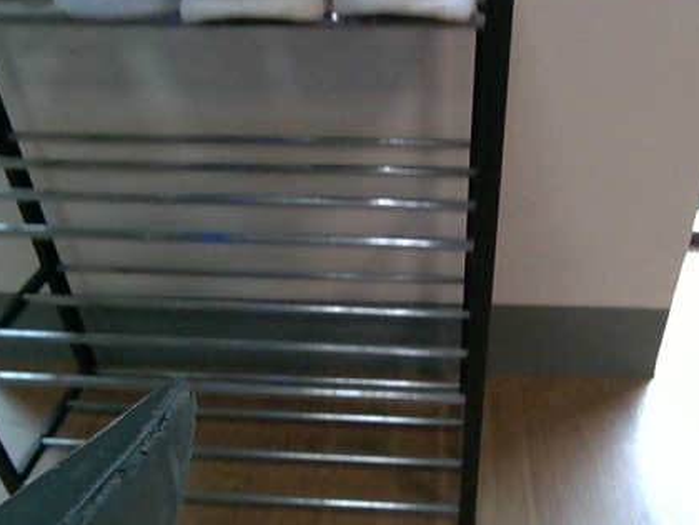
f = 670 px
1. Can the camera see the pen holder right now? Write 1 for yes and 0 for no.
0
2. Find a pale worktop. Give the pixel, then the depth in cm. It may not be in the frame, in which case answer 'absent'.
absent
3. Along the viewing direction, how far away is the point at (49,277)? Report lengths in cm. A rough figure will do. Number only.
81
